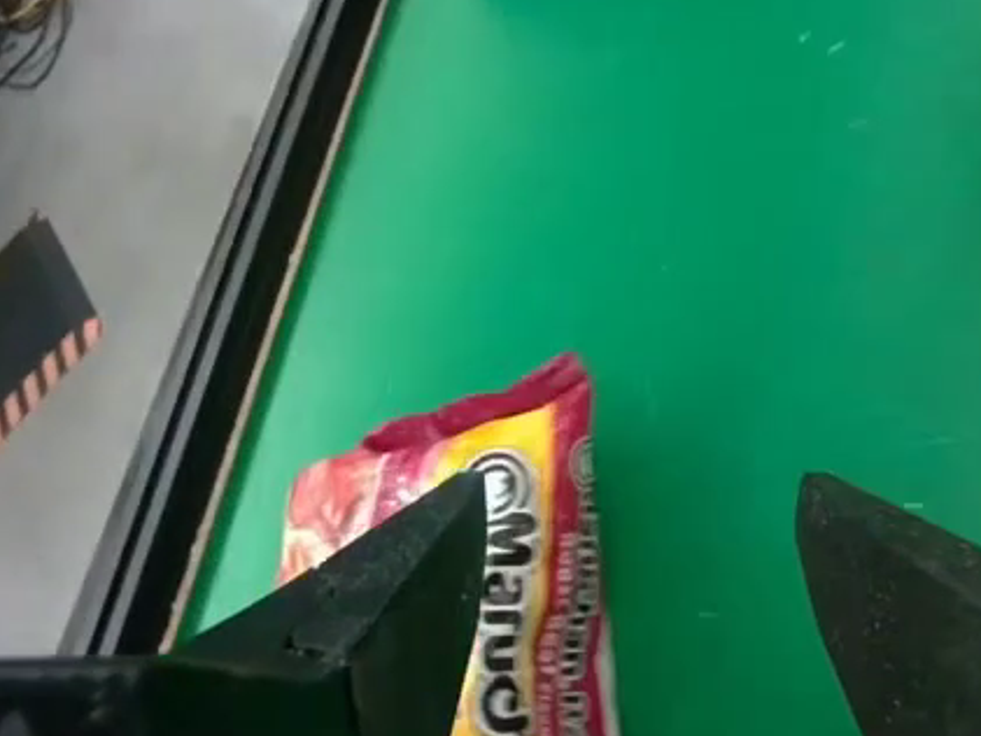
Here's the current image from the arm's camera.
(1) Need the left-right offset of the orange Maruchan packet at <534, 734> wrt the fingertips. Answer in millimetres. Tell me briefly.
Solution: About 20 mm left, I think.
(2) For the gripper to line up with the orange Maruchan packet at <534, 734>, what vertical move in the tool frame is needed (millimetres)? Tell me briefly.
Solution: A correction of 90 mm down.
